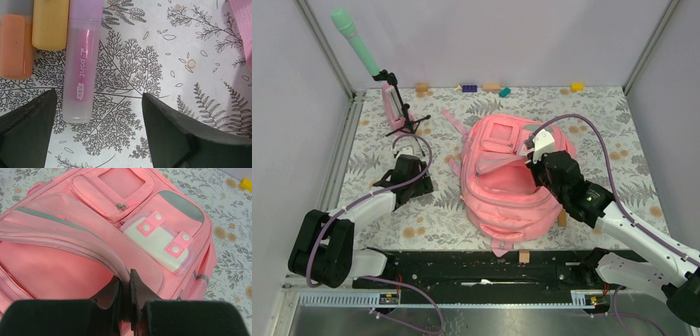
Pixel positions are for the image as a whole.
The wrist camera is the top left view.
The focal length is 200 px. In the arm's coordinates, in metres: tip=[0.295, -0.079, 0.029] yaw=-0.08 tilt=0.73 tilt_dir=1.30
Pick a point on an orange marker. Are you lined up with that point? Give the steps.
Orange marker: pixel (15, 46)
Where the gripper would land, going straight down: (95, 94)
Gap right in the picture: about -0.056 m
Gap up in the picture: about 0.038 m
Picture right, in the arm's axes = (cos(yaw), sin(yaw)) = (cos(-0.08), sin(-0.08)) = (0.997, -0.080)
Picture up, in the arm's axes = (-sin(yaw), cos(yaw)) = (0.080, 0.997)
Move = gap right * picture right + gap up * picture up = -0.056 * (0.997, -0.080) + 0.038 * (0.080, 0.997) = (-0.053, 0.042) m
New position = tip + move = (0.295, -0.079) + (-0.053, 0.042) = (0.242, -0.037) m
Distance to move = sqrt((-0.053)^2 + 0.042^2) = 0.068 m
Lined up (within 0.02 m)? 0.068 >= 0.02, so no
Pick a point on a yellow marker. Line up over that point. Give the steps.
Yellow marker: pixel (50, 17)
Where the gripper would land, going straight down: (95, 94)
Gap right in the picture: about -0.032 m
Gap up in the picture: about 0.056 m
Picture right, in the arm's axes = (cos(yaw), sin(yaw)) = (cos(-0.08), sin(-0.08)) = (0.997, -0.080)
Picture up, in the arm's axes = (-sin(yaw), cos(yaw)) = (0.080, 0.997)
Move = gap right * picture right + gap up * picture up = -0.032 * (0.997, -0.080) + 0.056 * (0.080, 0.997) = (-0.027, 0.058) m
New position = tip + move = (0.295, -0.079) + (-0.027, 0.058) = (0.268, -0.021) m
Distance to move = sqrt((-0.027)^2 + 0.058^2) = 0.064 m
Lined up already (within 0.02 m)? 0.064 >= 0.02, so no
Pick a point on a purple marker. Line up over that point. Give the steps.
Purple marker: pixel (84, 41)
Where the gripper would land, going straight down: (95, 94)
Gap right in the picture: about -0.008 m
Gap up in the picture: about 0.040 m
Picture right, in the arm's axes = (cos(yaw), sin(yaw)) = (cos(-0.08), sin(-0.08)) = (0.997, -0.080)
Picture up, in the arm's axes = (-sin(yaw), cos(yaw)) = (0.080, 0.997)
Move = gap right * picture right + gap up * picture up = -0.008 * (0.997, -0.080) + 0.040 * (0.080, 0.997) = (-0.005, 0.041) m
New position = tip + move = (0.295, -0.079) + (-0.005, 0.041) = (0.290, -0.038) m
Distance to move = sqrt((-0.005)^2 + 0.041^2) = 0.041 m
Lined up already (within 0.02 m)? 0.041 >= 0.02, so no
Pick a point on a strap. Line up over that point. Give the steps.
Strap: pixel (251, 8)
Where the gripper would land, going straight down: (95, 94)
Gap right in the picture: about 0.122 m
Gap up in the picture: about 0.066 m
Picture right, in the arm's axes = (cos(yaw), sin(yaw)) = (cos(-0.08), sin(-0.08)) = (0.997, -0.080)
Picture up, in the arm's axes = (-sin(yaw), cos(yaw)) = (0.080, 0.997)
Move = gap right * picture right + gap up * picture up = 0.122 * (0.997, -0.080) + 0.066 * (0.080, 0.997) = (0.127, 0.056) m
New position = tip + move = (0.295, -0.079) + (0.127, 0.056) = (0.422, -0.023) m
Distance to move = sqrt(0.127^2 + 0.056^2) = 0.139 m
Lined up already (within 0.02 m)? 0.139 >= 0.02, so no
